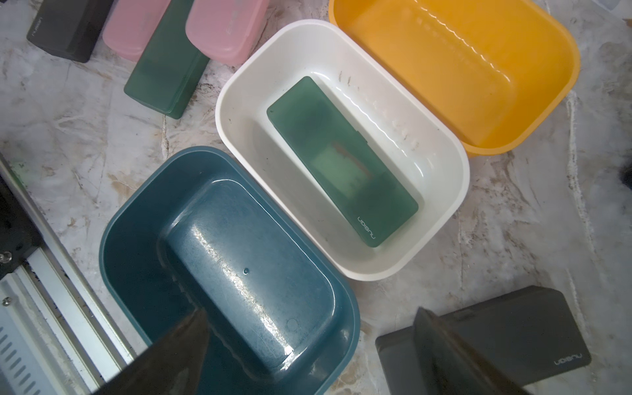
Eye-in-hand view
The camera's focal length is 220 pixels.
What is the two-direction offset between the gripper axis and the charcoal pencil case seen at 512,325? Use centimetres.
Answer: The gripper should go 20.2 cm right and 12.0 cm down.
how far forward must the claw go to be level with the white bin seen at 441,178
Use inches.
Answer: I'd say 6.0 in.
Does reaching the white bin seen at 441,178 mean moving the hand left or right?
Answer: That's right.
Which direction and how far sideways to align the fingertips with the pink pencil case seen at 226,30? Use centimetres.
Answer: I'd say 10.3 cm left.
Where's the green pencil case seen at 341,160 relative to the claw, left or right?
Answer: The green pencil case seen at 341,160? right.
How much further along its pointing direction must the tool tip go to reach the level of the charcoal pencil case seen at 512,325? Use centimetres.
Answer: Approximately 8.4 cm.
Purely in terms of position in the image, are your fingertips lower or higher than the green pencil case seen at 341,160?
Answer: In the image, the fingertips appear lower than the green pencil case seen at 341,160.
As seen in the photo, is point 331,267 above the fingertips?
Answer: Yes.
